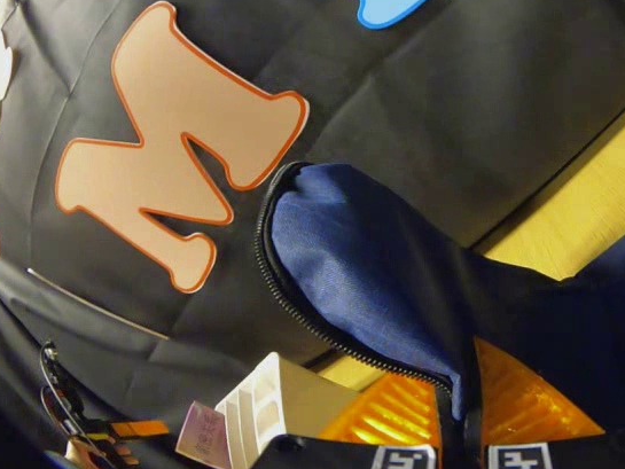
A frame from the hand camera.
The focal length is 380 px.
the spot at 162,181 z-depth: 47.3 centimeters
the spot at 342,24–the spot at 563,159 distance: 36.2 centimeters
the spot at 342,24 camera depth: 36.4 centimeters
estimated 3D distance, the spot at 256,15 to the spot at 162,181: 26.4 centimeters
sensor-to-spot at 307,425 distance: 39.8 centimeters
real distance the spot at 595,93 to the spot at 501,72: 14.8 centimeters
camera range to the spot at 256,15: 37.6 centimeters
